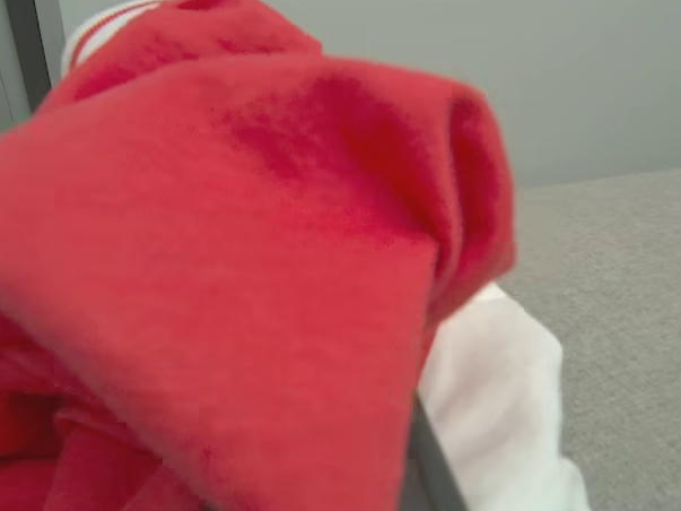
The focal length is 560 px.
Give me the depth of the point at column 651, row 226. Use a full sentence.
In camera coordinates, the point at column 651, row 226 has a depth of 32.8 centimetres.
how far the point at column 651, row 226 from the point at column 511, row 66
Use a full sentence.
The vector from the point at column 651, row 226 to the point at column 511, row 66 has a length of 38.6 centimetres.
Is the point at column 511, row 66 more distant from the camera than 160 centimetres? Answer yes or no.
No.
